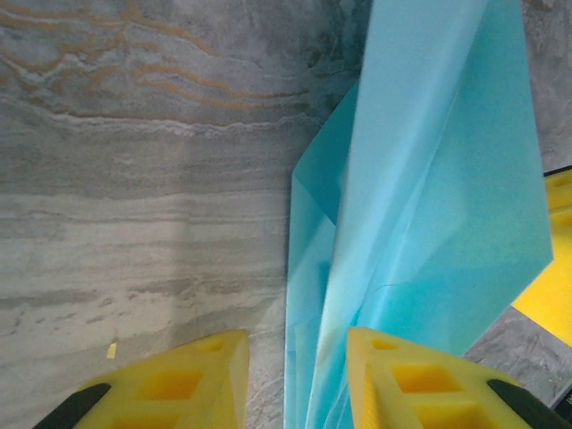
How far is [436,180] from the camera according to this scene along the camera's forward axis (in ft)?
0.334

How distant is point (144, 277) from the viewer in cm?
7.9

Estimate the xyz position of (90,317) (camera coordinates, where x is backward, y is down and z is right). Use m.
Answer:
(-0.074, 0.022, -0.042)

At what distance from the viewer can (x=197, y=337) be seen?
0.291ft

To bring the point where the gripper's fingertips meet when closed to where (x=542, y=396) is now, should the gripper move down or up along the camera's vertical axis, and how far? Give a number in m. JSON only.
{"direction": "down", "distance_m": 0.099}

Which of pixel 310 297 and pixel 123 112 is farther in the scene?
pixel 310 297

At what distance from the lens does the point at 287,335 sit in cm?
10.5

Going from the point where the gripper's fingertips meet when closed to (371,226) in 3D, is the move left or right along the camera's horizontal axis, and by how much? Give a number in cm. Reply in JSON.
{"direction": "right", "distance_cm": 1.9}

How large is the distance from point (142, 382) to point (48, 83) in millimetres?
58

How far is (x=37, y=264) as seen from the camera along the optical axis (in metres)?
0.067

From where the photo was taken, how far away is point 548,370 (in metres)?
0.251

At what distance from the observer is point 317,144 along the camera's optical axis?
96mm

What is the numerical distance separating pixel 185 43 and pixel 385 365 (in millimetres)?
78

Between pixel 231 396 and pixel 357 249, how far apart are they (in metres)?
0.045

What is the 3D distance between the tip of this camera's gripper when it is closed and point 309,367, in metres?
0.019

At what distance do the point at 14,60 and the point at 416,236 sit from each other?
0.102 m

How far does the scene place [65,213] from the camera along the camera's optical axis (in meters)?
0.068

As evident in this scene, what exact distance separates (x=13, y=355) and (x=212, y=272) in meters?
0.042

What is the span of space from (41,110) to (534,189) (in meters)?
0.114

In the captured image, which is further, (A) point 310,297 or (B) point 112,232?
(A) point 310,297

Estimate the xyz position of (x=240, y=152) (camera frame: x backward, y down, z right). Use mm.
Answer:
(-86, -15, -12)

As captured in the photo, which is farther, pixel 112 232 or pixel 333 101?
pixel 333 101

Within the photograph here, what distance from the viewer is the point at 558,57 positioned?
16.8cm

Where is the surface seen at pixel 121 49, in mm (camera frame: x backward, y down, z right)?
(-68, -32, -33)

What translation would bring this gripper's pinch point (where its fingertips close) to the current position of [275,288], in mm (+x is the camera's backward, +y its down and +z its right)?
(-7, -14, -5)
